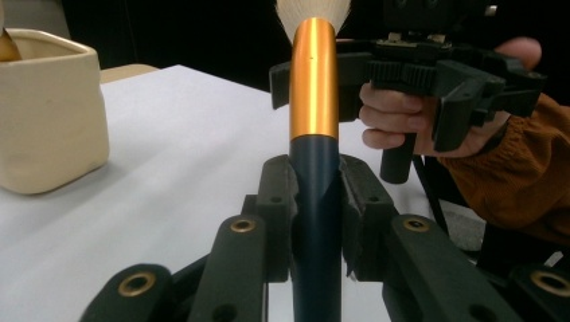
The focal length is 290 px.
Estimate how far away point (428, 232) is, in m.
0.06
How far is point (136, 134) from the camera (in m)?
0.34
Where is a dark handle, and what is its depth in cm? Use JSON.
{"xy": [397, 157], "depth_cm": 23.4}
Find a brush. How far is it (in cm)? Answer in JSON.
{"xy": [311, 18], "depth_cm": 10.0}
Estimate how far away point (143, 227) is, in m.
0.23
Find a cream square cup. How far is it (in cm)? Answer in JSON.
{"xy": [54, 136], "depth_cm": 22.0}
